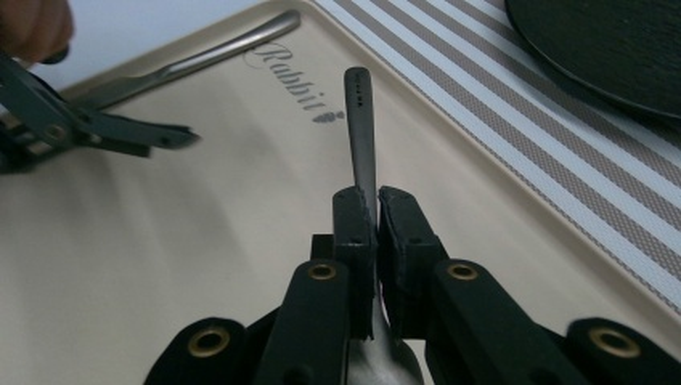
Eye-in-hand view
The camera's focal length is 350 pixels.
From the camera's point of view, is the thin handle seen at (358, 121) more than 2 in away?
yep
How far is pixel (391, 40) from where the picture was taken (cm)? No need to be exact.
25 cm
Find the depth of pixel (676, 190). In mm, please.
176 mm
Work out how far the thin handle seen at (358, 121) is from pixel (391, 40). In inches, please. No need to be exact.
6 in
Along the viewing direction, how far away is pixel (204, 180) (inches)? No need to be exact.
8 in
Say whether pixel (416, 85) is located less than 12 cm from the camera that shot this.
nope
